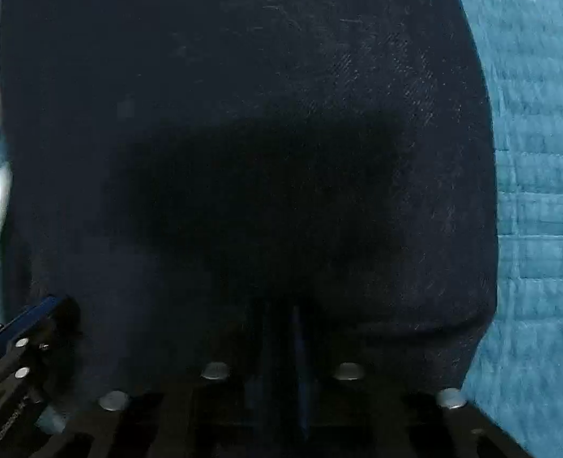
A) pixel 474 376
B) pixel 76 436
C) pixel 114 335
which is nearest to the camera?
pixel 76 436

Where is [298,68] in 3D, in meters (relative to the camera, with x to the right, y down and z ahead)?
(0.008, -0.074, 0.141)

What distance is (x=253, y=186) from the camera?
14.1 cm

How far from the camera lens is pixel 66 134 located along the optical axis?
6.89 inches

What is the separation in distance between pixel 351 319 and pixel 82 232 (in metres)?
0.150

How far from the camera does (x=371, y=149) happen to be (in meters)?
0.130

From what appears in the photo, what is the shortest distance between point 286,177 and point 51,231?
0.504 ft

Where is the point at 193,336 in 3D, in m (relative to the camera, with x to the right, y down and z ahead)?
(-0.038, 0.048, 0.138)

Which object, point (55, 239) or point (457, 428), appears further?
point (55, 239)

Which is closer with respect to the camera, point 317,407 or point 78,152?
point 317,407

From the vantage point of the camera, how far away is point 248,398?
0.073m

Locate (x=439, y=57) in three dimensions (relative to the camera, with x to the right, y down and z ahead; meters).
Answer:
(0.073, -0.079, 0.126)

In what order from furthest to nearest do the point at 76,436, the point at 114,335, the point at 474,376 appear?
1. the point at 114,335
2. the point at 474,376
3. the point at 76,436

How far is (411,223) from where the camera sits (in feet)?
0.403

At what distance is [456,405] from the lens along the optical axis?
0.064m

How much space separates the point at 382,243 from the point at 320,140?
0.163 feet

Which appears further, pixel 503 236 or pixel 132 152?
pixel 132 152

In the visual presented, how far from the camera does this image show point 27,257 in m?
0.180

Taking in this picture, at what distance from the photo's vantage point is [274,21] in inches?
5.70

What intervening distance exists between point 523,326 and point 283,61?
158mm

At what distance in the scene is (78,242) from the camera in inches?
6.52

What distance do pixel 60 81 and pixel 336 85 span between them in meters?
0.194
